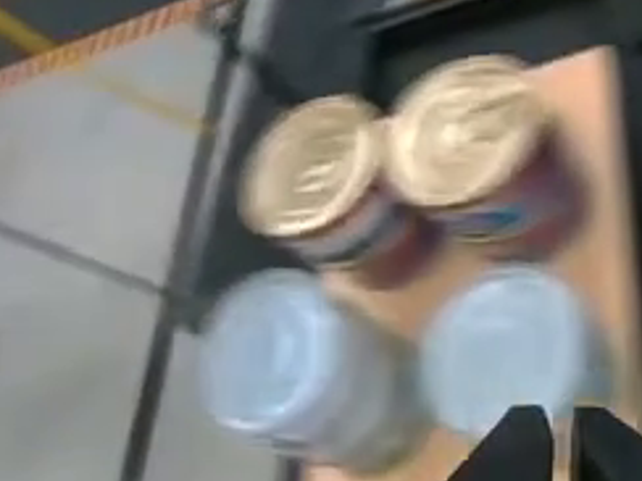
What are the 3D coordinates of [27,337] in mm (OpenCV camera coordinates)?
(-725, 252, 2297)

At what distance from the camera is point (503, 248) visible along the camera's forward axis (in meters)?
0.440

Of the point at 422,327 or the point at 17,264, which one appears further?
the point at 17,264

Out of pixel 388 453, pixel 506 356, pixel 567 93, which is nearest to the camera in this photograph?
pixel 506 356

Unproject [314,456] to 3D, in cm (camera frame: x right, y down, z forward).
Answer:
(-0.2, 11.0, 43.3)

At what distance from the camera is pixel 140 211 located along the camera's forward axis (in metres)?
2.260

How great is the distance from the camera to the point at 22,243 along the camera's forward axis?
2507 mm

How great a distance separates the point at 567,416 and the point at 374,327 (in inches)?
5.21

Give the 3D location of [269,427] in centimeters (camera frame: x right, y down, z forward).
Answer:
(-2.3, 8.7, 40.2)

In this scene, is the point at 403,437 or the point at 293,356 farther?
the point at 403,437

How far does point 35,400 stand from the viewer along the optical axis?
7.104ft

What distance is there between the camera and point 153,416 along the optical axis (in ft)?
6.243

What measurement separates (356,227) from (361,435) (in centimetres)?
10.8

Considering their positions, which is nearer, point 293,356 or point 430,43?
point 293,356

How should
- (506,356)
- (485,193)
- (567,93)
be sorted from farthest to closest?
(567,93) → (485,193) → (506,356)

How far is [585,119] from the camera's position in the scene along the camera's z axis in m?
0.481

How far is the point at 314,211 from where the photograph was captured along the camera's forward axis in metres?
0.455

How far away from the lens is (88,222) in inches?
93.36

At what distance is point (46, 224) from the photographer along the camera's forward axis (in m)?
2.480

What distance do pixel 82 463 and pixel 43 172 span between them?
97.3 centimetres

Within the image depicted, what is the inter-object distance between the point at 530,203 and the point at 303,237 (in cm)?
12.1

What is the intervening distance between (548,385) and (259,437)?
0.145m

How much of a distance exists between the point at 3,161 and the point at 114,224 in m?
0.651
